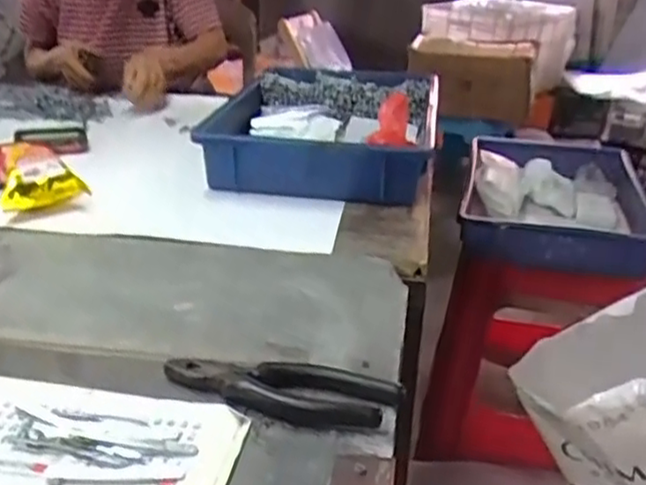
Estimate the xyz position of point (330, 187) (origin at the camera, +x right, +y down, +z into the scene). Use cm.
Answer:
(1.0, -7.0, 87.7)

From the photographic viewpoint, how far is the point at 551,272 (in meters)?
1.034

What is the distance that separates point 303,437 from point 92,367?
181mm

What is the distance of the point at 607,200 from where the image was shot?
1.303m

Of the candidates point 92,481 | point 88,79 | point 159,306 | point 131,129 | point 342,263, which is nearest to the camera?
point 92,481

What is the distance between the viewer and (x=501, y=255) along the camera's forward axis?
1.025 meters

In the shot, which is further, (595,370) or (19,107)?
(19,107)

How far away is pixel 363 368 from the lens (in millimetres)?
521

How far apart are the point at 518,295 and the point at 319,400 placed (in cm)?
73.0

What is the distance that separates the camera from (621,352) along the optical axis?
2.859 ft

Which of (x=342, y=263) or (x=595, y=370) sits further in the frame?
(x=595, y=370)

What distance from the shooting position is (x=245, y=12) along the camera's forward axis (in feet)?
6.356

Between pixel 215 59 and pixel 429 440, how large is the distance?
0.977 meters

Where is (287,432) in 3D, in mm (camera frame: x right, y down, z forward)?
(-23, 124, 449)

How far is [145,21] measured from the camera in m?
1.569

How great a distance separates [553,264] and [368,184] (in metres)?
0.338

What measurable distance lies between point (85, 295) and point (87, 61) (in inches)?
39.03

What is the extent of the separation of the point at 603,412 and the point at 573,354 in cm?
16.1

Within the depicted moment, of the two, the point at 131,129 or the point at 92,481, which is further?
the point at 131,129

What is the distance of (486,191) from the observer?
4.007 feet

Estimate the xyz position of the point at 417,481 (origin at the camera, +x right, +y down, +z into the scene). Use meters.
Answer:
(0.158, 0.400, 1.155)

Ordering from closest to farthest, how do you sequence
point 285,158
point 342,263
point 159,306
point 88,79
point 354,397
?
point 354,397
point 159,306
point 342,263
point 285,158
point 88,79

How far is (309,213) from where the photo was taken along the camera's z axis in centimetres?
83.2
